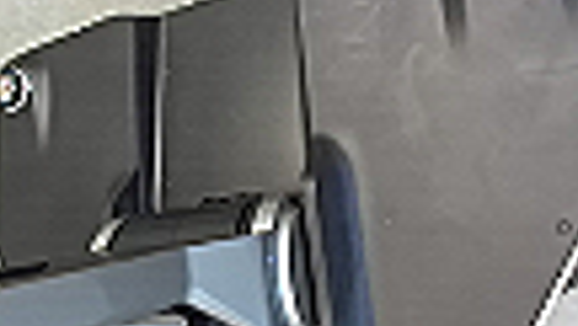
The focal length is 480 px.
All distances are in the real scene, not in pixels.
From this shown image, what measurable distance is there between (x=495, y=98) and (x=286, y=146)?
184 millimetres

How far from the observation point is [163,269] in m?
0.244

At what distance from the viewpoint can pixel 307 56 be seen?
0.447 meters

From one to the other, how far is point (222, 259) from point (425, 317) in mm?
175

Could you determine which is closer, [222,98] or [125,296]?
[125,296]

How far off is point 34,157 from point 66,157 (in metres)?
0.051

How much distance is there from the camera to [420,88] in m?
0.409

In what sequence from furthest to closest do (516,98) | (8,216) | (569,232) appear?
(8,216) > (516,98) > (569,232)

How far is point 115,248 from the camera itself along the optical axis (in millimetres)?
380

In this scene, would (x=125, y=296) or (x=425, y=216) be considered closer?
(x=125, y=296)

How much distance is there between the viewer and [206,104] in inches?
20.80

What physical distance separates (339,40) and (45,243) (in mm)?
394

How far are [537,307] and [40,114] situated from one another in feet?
1.794

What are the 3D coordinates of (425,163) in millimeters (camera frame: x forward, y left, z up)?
(396, -109, -1)

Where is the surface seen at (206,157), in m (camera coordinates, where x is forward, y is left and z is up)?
(0.511, 0.088, 0.005)

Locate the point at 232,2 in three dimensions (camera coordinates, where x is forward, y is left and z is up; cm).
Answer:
(55.6, 6.4, 18.0)

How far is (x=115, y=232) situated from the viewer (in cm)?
39.5

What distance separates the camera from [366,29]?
1.422ft

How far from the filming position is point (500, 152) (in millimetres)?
381

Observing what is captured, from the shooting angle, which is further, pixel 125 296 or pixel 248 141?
pixel 248 141

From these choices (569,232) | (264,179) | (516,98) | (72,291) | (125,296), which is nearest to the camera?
(72,291)

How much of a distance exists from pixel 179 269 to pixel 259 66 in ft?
0.982

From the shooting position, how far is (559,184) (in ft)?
1.191
